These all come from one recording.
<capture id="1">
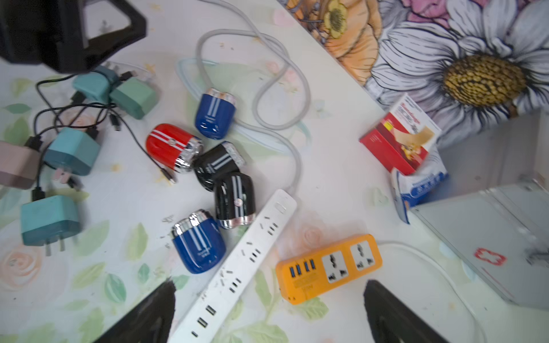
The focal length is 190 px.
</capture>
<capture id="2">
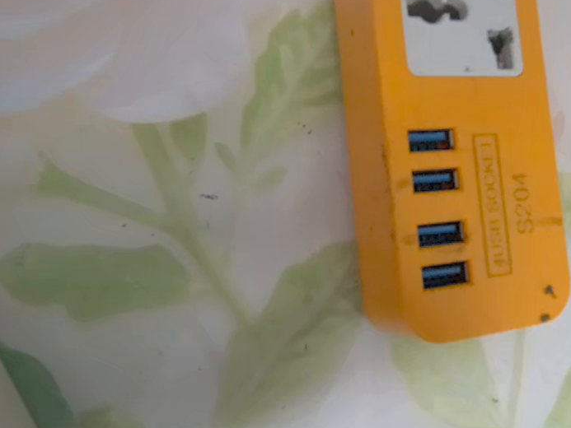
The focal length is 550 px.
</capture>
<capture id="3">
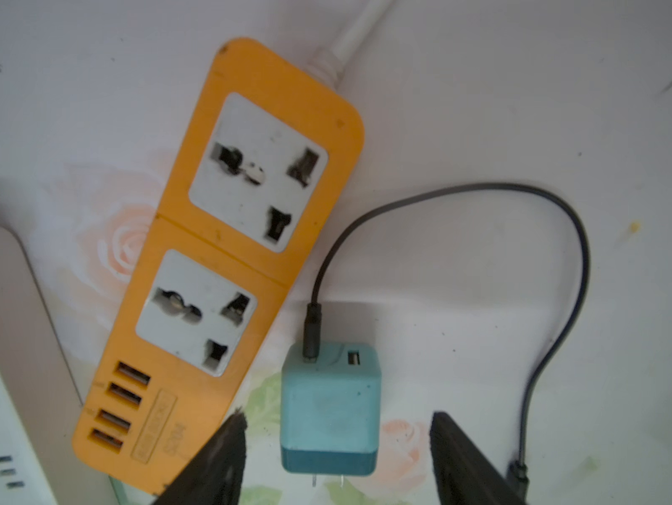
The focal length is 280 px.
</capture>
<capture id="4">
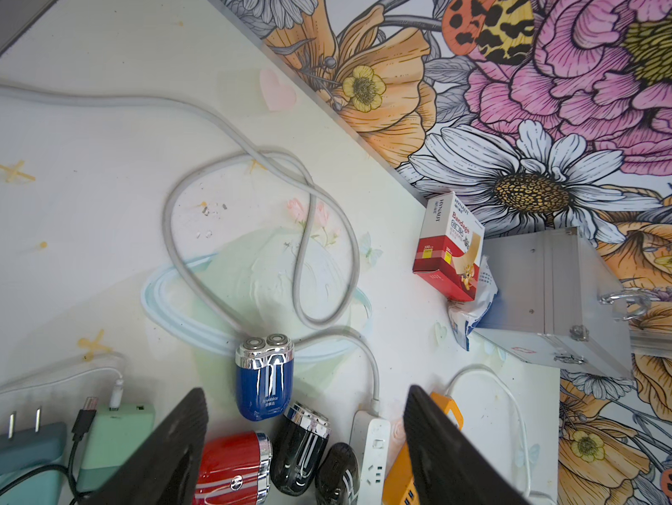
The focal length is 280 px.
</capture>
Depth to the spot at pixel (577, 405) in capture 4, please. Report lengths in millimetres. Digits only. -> 785
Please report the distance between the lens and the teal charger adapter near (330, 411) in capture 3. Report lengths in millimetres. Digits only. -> 108
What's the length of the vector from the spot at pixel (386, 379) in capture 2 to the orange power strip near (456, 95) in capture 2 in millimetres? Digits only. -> 80
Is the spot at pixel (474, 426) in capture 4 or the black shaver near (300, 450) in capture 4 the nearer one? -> black shaver near (300, 450) in capture 4
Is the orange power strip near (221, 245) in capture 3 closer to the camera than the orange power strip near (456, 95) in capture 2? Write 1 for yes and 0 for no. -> 1
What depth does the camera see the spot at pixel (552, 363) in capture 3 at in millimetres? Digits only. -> 133
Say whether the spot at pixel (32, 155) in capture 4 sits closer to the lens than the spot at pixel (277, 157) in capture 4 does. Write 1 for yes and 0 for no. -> 1
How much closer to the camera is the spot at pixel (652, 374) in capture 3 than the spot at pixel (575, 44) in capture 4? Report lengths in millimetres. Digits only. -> 148
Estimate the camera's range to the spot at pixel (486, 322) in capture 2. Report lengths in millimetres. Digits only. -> 130
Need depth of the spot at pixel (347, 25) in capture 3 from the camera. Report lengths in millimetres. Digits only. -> 107
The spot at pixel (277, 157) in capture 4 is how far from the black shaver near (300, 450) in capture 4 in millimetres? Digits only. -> 289
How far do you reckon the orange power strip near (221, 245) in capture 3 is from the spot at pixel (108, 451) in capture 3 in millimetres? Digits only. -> 97
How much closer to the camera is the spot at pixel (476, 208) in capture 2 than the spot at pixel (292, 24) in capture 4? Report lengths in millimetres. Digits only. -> 202
